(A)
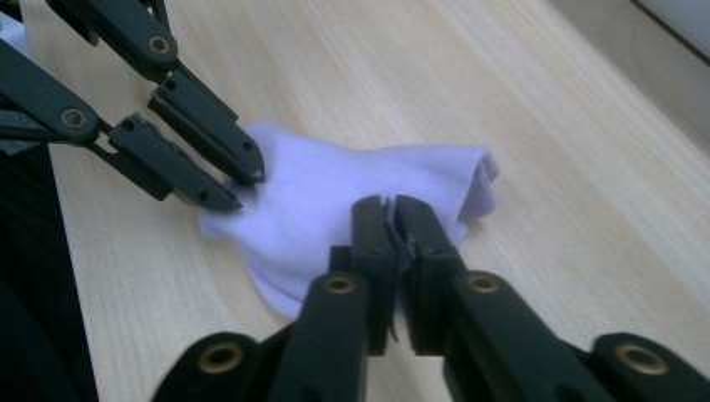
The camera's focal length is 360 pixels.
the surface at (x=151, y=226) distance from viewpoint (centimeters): 14.6
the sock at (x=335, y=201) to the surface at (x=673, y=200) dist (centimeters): 12.7
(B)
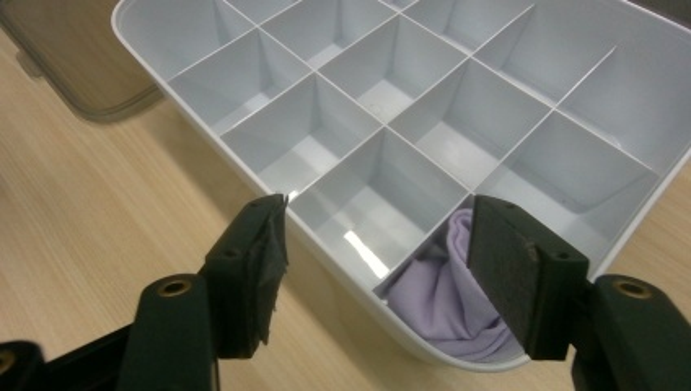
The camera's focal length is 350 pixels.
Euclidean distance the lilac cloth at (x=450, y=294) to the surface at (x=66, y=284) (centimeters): 23.9
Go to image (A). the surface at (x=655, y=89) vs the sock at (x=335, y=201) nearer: sock at (x=335, y=201)
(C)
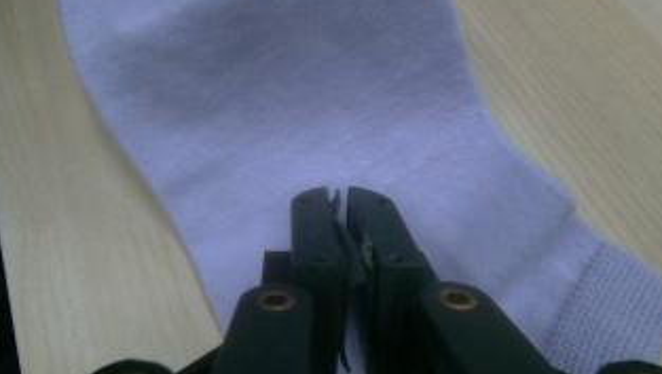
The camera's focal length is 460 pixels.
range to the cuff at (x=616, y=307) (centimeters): 10.9
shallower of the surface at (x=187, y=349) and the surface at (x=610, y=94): surface at (x=187, y=349)
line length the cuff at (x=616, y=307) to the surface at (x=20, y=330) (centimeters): 14.7
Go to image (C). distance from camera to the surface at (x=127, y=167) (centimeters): 12.9
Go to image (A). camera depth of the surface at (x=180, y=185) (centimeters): 10.3
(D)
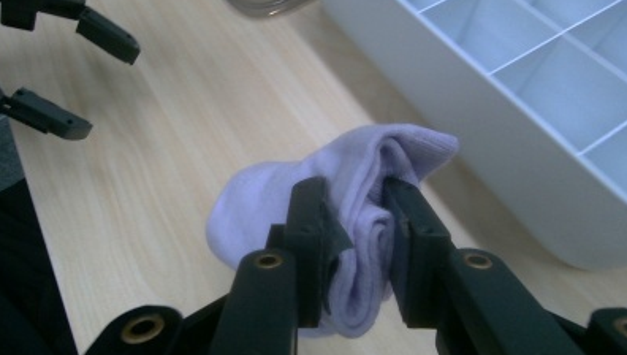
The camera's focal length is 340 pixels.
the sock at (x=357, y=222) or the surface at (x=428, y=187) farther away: surface at (x=428, y=187)
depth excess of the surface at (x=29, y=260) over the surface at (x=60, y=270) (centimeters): 11.2
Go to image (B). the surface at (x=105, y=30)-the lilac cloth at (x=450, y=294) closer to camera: lilac cloth at (x=450, y=294)
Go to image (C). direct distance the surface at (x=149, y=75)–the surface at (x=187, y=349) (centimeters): 7.5
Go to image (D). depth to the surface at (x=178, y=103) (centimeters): 27.3
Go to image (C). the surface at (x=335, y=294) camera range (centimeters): 7.2
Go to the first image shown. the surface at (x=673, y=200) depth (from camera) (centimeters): 13.2
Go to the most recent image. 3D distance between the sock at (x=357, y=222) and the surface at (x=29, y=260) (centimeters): 39.0
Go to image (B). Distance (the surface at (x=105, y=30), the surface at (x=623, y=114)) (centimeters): 44.0
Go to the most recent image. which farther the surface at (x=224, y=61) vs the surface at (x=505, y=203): surface at (x=224, y=61)
